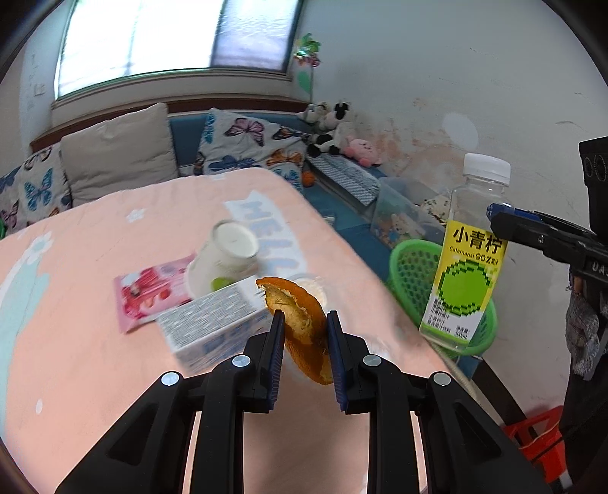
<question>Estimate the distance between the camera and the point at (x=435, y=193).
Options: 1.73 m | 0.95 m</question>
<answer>0.95 m</answer>
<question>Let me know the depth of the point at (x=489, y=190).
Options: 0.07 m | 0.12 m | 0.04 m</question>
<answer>0.12 m</answer>
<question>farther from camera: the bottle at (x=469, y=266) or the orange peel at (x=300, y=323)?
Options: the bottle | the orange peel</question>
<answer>the bottle</answer>
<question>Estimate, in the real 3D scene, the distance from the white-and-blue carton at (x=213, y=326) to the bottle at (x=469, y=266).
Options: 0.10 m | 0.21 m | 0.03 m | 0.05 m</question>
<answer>0.21 m</answer>
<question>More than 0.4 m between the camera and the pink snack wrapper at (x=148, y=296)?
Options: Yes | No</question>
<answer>No</answer>
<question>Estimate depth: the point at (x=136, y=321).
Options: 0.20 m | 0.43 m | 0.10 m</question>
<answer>0.20 m</answer>
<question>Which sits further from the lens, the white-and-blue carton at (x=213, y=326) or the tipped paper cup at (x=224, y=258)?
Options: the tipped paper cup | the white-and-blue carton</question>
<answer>the tipped paper cup</answer>
